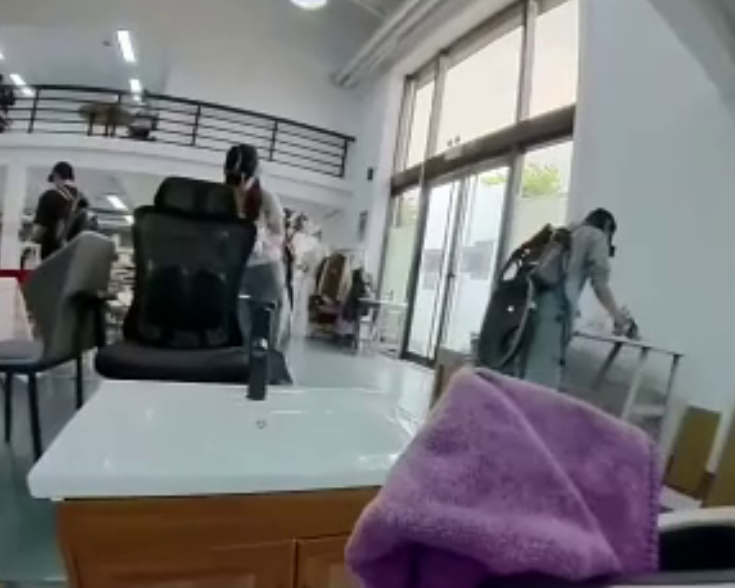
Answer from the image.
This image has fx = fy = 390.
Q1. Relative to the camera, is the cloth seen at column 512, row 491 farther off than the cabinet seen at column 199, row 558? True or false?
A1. false

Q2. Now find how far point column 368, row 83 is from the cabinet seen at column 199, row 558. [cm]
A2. 699.2

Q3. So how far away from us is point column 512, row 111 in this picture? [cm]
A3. 391.8

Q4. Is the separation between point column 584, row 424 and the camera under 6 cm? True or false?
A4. false

